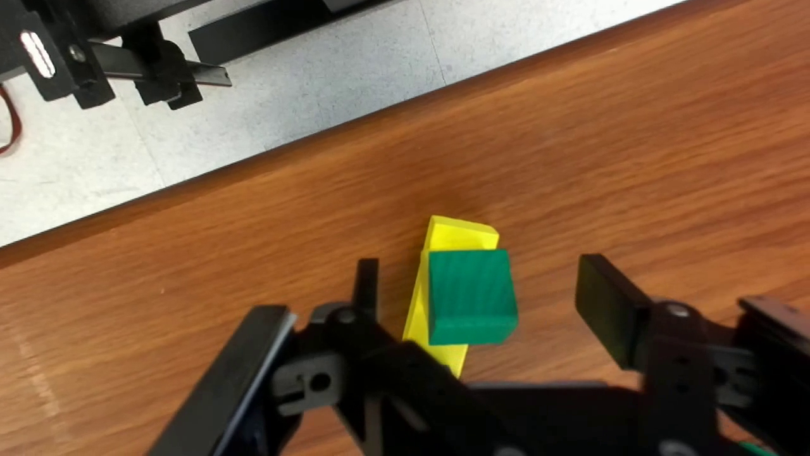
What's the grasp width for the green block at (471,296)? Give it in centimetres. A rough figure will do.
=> 3 centimetres.
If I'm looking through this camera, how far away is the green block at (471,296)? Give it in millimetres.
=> 180 millimetres.
